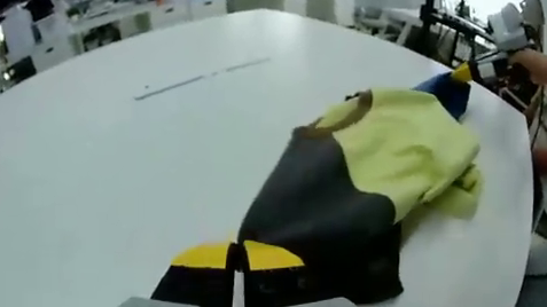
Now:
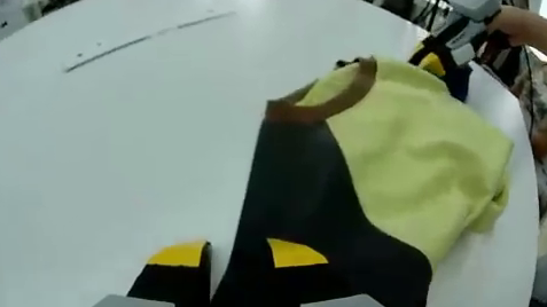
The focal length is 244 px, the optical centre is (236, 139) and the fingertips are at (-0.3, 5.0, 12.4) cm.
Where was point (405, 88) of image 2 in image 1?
[395, 110]
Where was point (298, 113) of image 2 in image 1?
[313, 132]
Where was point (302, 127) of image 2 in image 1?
[313, 140]
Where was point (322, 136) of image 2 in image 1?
[329, 144]
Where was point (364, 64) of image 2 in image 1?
[362, 97]
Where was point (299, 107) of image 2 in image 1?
[316, 128]
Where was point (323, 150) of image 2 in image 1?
[331, 157]
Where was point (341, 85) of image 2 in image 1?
[345, 112]
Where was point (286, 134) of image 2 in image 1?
[301, 147]
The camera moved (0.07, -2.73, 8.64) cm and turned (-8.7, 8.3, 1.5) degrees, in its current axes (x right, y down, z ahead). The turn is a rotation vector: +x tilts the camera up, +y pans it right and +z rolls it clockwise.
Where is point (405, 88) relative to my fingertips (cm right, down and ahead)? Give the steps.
In image 1: (395, 110)
Lens distortion: significant, but it mostly cancels in the depth
Corrected for the turn = (395, 110) rotated by (8.7, -8.3, -1.5) degrees = (351, 72)
Parallax in x = 351 − 405 = -54 px
Pixels from centre = 351 − 236 = 115 px
Depth = (focal length × move right − pixels from centre × move ahead) / parallax = (244 × 0.07 − 115 × 8.64) / (-54) = (17.08 − 993.6) / (-54) = -976.52 / (-54) = 18.1 cm
Right of the camera ≈ 15.5 cm
Down from the camera ≈ -4.7 cm
From the fingertips = (right, down, depth) − fingertips = (15.5, -4.7, 18.1) − (-0.3, 5.0, 12.4) = (15.8, -9.7, 5.7) cm
Would the fingertips close on that exact spot? no
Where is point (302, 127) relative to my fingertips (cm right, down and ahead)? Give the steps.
In image 1: (313, 140)
Lens distortion: too large to triangulate
Estimated depth ≈ 17.7 cm
Right of the camera = (x − centre x) × depth / focal length = (302 − 236) × 17.7 / 244 = 4.8 cm
Down from the camera = (y − centre y) × depth / focal length = (127 − 139) × 17.7 / 244 = -0.9 cm
From the fingertips = (right, down, depth) − fingertips = (4.8, -0.9, 17.7) − (-0.3, 5.0, 12.4) = (5.1, -5.9, 5.3) cm
Would the fingertips close on that exact spot? no
